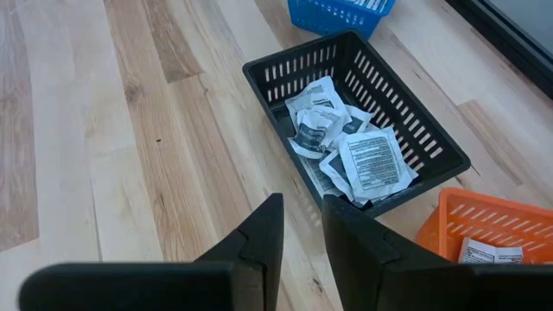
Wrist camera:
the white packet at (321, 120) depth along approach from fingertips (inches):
5.8
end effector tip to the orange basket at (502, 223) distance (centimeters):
16.4
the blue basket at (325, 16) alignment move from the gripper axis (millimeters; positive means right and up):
41, 90
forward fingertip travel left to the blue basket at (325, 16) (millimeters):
232
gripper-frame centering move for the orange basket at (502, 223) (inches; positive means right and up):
5.6, -2.0
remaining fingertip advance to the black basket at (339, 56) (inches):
7.3
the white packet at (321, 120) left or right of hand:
right
